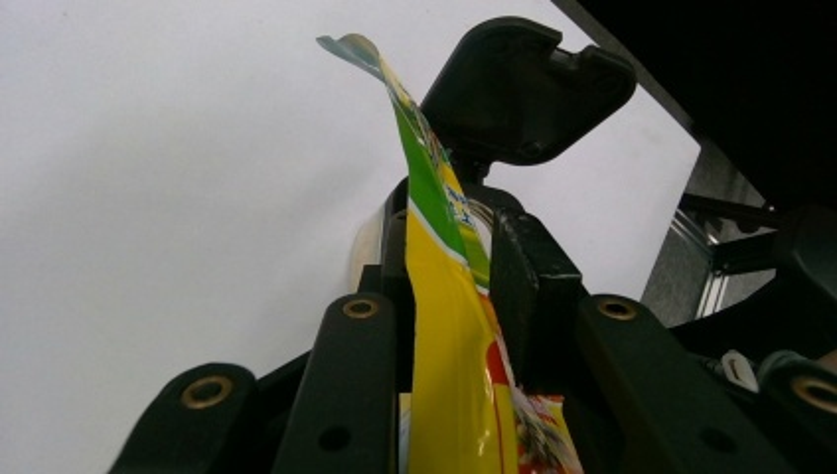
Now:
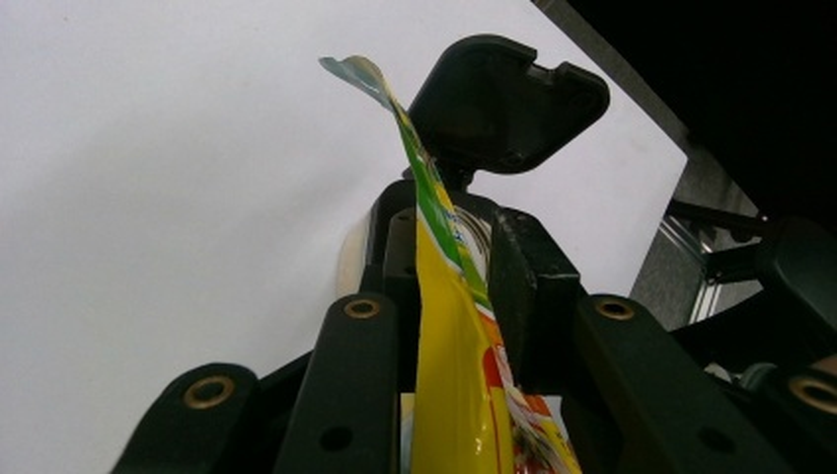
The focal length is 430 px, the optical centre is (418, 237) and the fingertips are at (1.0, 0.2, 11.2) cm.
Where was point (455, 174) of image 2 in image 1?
[470, 167]
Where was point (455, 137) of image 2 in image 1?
[471, 127]
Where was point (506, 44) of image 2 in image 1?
[529, 26]
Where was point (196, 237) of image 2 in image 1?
[202, 236]
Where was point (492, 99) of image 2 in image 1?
[512, 86]
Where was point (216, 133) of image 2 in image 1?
[221, 129]
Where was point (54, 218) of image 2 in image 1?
[56, 218]
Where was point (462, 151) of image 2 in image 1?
[479, 142]
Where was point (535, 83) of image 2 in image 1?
[558, 68]
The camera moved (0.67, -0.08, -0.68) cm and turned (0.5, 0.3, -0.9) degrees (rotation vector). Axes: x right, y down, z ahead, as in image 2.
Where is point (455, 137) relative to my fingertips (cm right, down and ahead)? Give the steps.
Same point in image 1: (471, 127)
Lens distortion: small, but the parallax is too slight for a reliable depth
Estimated depth ≈ 19.5 cm
Right of the camera = (x - centre x) * depth / focal length = (455 - 418) * 19.5 / 430 = 1.7 cm
Down from the camera = (y - centre y) * depth / focal length = (137 - 237) * 19.5 / 430 = -4.5 cm
From the fingertips = (right, down, depth) - fingertips = (1.7, -4.5, 19.5) - (1.0, 0.2, 11.2) = (0.7, -4.7, 8.3) cm
Between the fingers? no
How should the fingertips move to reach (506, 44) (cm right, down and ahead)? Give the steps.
Same point in image 1: (529, 26)
Lens distortion: small
With the camera's turn undone = (529, 26) rotated by (-0.5, -0.3, 0.9) degrees = (529, 33)
Parallax in x = 529 - 506 = 23 px
Pixels from centre = 529 - 418 = 111 px
Depth = (focal length * move right - pixels from centre * move ahead) / parallax = (430 * 0.67 - 111 * (-0.68)) / 23 = (288.1 - (-75.48)) / 23 = 363.58 / 23 = 15.8 cm
Right of the camera = (x - centre x) * depth / focal length = (506 - 418) * 15.8 / 430 = 3.2 cm
Down from the camera = (y - centre y) * depth / focal length = (44 - 237) * 15.8 / 430 = -7.1 cm
From the fingertips = (right, down, depth) - fingertips = (3.2, -7.1, 15.8) - (1.0, 0.2, 11.2) = (2.2, -7.3, 4.6) cm
Between the fingers? no
